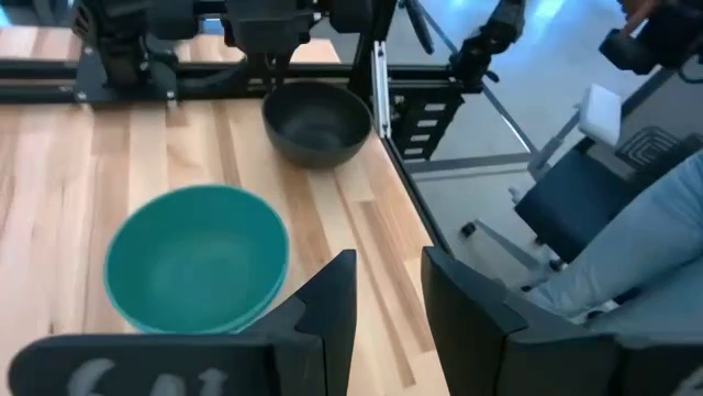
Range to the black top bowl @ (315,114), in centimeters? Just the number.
54

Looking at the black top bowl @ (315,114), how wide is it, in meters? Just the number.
0.15

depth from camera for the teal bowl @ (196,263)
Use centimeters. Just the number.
37

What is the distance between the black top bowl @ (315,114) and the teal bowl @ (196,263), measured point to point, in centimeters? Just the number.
28

